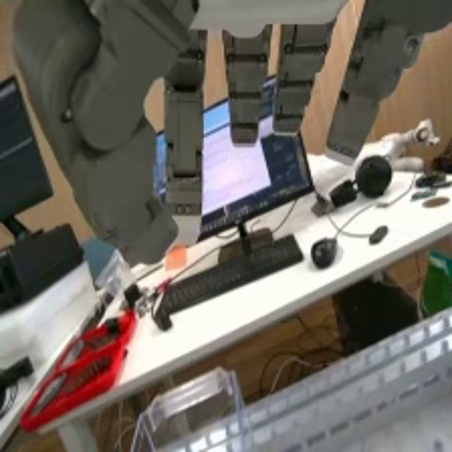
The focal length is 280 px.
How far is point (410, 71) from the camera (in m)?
2.64
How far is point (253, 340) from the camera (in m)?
1.97
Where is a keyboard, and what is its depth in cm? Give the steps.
Location: (283, 253)
Opposite edges: (161, 304), (297, 247)
Size in pixels = √((297 - 161)² + (304 - 247)²) = 147 px
Actual size ≈ 42.7 cm
Depth = focal length · actual size / size in pixels = 280 · 42.7 / 147 = 81.3 cm
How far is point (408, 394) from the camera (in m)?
0.27
